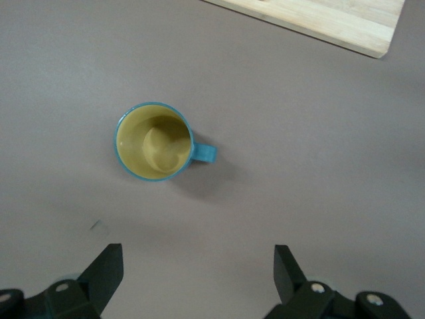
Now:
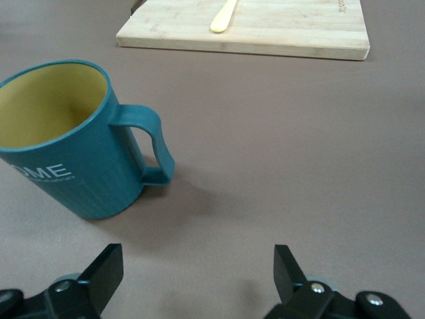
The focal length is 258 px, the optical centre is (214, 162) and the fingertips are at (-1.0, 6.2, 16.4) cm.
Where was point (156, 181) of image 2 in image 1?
[201, 160]
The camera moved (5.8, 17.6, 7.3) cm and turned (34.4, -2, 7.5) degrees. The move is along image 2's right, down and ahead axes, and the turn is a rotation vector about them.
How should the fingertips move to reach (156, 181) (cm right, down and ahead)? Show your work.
In image 1: (201, 160)
Lens distortion: small
Corrected for the turn = (201, 160) rotated by (-34.4, 2, -7.5) degrees = (220, 337)
Parallax in y = 337 − 181 = 156 px
Pixels from centre = 337 − 162 = 175 px
Depth = (focal length × move down − pixels from centre × move ahead) / parallax = (258 × 17.6 − 175 × 7.3) / 156 = (4540.8 − 1277.5) / 156 = 3263.3 / 156 = 20.9 cm
Right of the camera = (x − centre x) × depth / focal length = (156 − 214) × 20.9 / 258 = -4.7 cm
Down from the camera = (y − centre y) × depth / focal length = (181 − 162) × 20.9 / 258 = 1.5 cm
Offset = (right, down, depth) − fingertips = (-4.7, 1.5, 20.9) − (-1.0, 6.2, 16.4) = (-3.7, -4.7, 4.5) cm
Between the fingers? no
